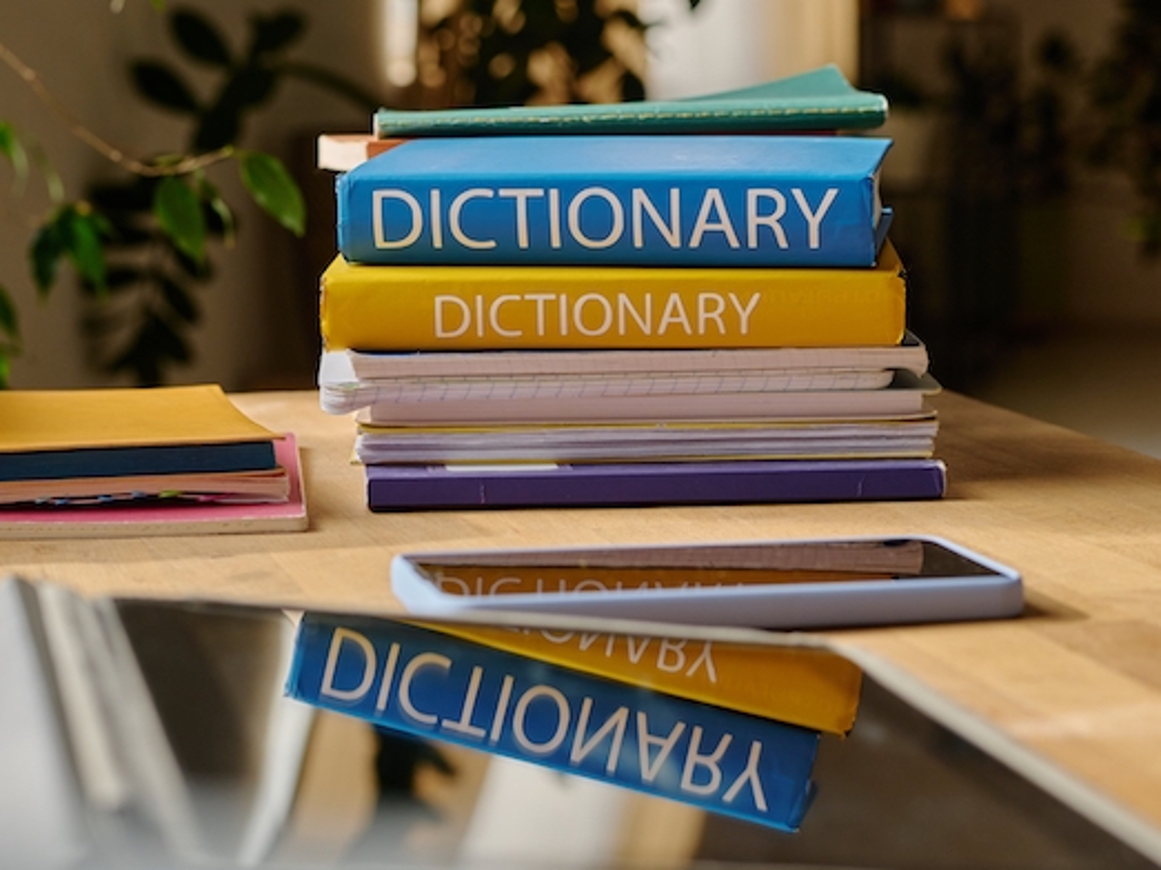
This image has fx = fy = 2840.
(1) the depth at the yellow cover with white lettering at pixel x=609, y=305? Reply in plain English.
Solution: The camera depth at the yellow cover with white lettering at pixel x=609, y=305 is 937 mm.
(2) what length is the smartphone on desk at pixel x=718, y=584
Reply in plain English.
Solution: The overall length of the smartphone on desk at pixel x=718, y=584 works out to 174 mm.
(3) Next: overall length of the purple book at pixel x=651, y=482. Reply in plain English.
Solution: At full length, the purple book at pixel x=651, y=482 measures close to 191 mm.
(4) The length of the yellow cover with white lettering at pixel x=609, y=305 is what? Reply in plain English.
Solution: At its longest, the yellow cover with white lettering at pixel x=609, y=305 measures roughly 192 mm.
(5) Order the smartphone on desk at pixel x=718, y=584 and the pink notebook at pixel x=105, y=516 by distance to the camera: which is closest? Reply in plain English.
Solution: Of the two, the smartphone on desk at pixel x=718, y=584 and the pink notebook at pixel x=105, y=516, the one nearest the camera is the smartphone on desk.
